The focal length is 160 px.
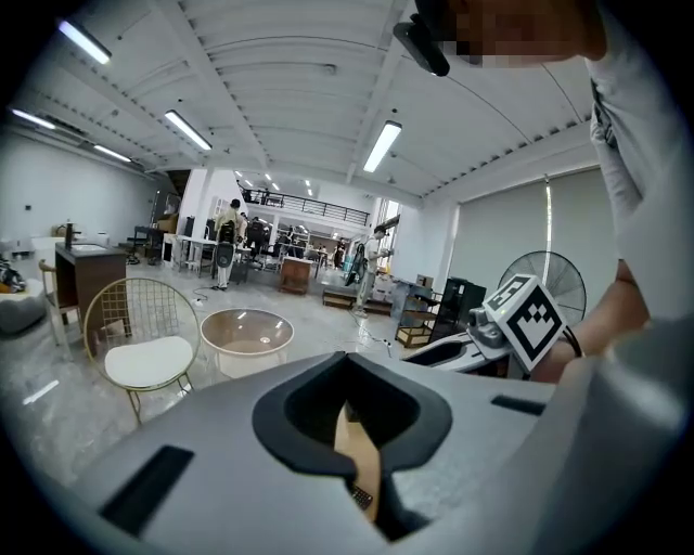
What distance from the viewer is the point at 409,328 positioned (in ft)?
7.75

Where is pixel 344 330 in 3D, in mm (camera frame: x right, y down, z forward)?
(-3, 864, 2301)

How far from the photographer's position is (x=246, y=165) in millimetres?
3166

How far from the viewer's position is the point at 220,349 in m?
0.66

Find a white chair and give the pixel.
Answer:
(153, 359)

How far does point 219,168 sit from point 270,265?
2883 mm

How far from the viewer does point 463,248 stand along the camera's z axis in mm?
2622

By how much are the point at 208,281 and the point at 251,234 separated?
5.342ft

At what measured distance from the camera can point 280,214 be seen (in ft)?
15.65

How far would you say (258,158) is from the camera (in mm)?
2879

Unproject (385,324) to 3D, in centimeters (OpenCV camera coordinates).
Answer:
(74.5, 98.1, 284.9)

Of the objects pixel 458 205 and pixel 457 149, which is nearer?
pixel 457 149

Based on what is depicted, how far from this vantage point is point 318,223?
4.93 meters

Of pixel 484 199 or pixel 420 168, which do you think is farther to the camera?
pixel 420 168

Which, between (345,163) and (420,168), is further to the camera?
(345,163)

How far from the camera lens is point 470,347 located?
152mm

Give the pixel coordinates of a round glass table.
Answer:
(247, 331)

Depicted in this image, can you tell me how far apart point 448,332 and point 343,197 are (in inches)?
178.48

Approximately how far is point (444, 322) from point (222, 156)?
5.73 metres
